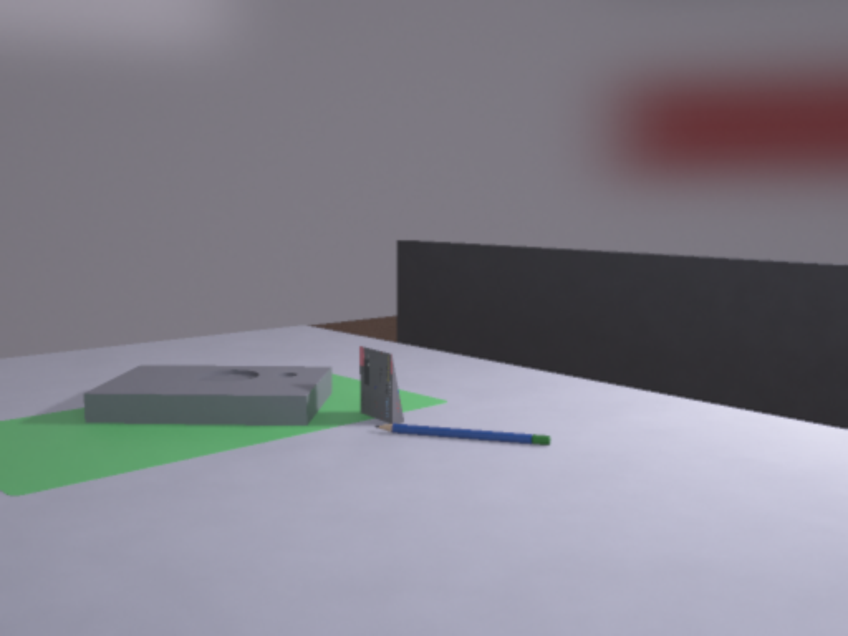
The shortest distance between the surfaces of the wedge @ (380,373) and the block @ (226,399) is 3.6 cm.
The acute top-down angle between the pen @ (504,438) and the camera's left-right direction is 18 deg.
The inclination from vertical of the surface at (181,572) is 90 deg.
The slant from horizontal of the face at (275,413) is 90 deg.
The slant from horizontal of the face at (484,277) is 90 deg.
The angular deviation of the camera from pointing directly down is 82 deg.
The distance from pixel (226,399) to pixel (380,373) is 12.3 cm.
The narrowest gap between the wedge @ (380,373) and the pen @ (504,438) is 2.0 cm.
